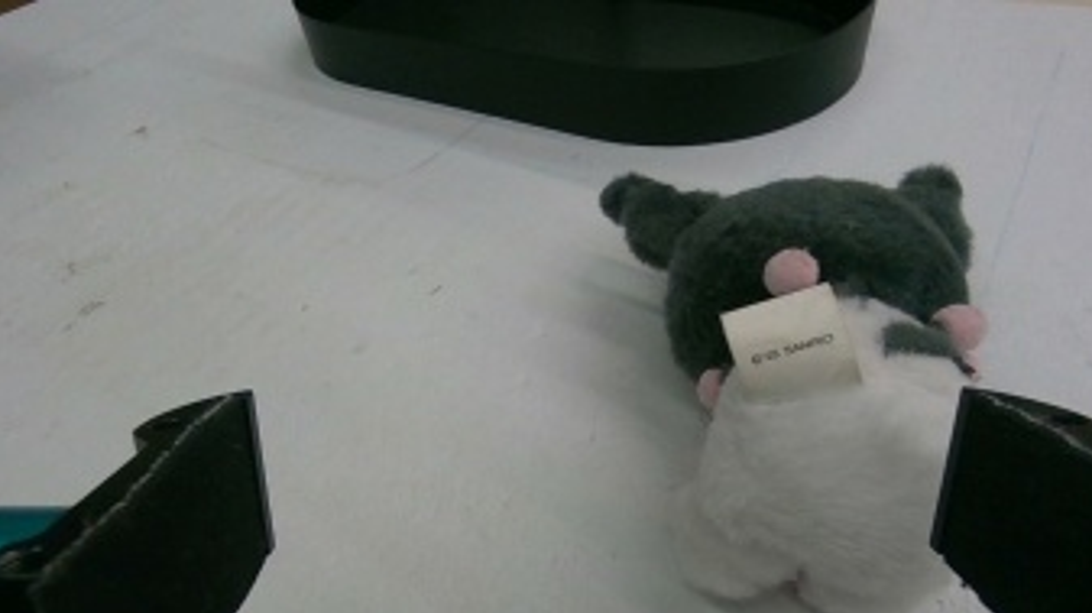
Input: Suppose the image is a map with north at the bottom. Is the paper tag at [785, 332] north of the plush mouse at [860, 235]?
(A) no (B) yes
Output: (B) yes
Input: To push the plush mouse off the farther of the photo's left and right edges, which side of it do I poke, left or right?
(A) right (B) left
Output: (A) right
